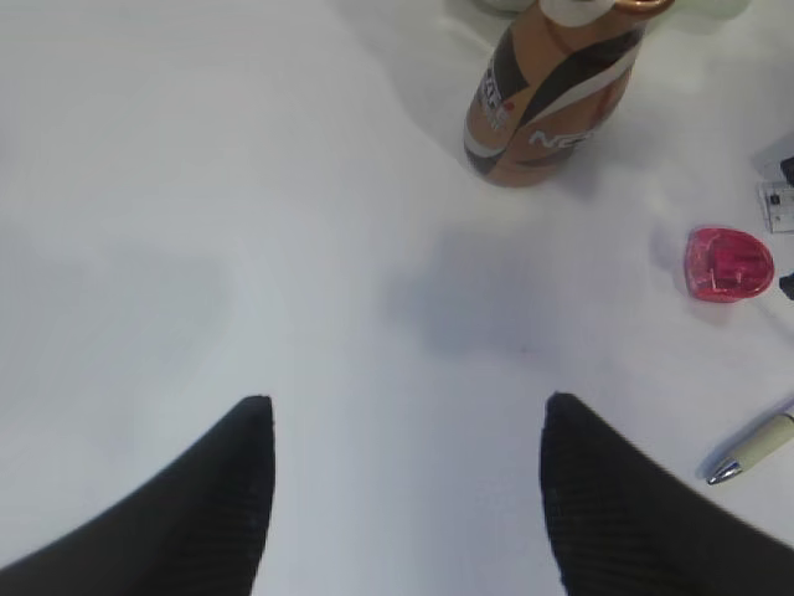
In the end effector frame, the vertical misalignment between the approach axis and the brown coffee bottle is 2 in up.
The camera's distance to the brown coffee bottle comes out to 9 in.
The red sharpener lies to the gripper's right.
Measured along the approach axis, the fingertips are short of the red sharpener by 8 in.
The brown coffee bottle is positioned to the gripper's right.
